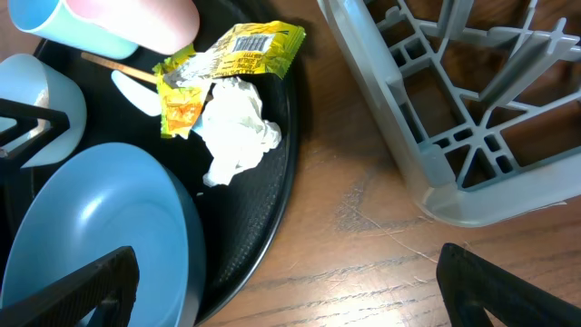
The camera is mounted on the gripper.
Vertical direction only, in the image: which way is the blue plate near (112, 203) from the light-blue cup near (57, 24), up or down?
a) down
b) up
a) down
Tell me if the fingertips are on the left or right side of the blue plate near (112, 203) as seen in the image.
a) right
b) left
a) right
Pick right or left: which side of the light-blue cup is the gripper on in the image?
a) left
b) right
b) right
